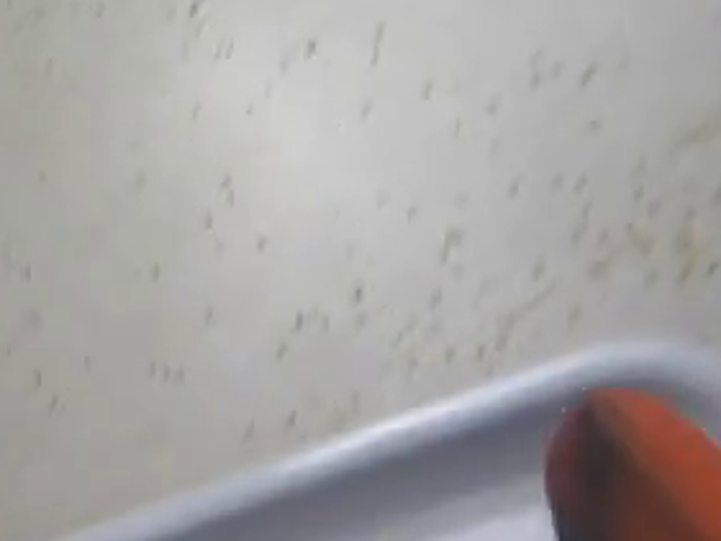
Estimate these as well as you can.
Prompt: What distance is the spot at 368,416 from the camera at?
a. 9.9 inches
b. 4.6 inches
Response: a. 9.9 inches

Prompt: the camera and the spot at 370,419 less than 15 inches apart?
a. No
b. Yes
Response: b. Yes

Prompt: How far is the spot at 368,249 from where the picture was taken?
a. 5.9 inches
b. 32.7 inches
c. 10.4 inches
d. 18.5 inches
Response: c. 10.4 inches

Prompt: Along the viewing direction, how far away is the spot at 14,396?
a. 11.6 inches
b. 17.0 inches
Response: a. 11.6 inches

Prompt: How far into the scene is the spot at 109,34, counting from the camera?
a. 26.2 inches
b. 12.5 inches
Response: b. 12.5 inches

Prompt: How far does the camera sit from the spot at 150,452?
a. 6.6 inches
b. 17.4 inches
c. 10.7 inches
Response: c. 10.7 inches

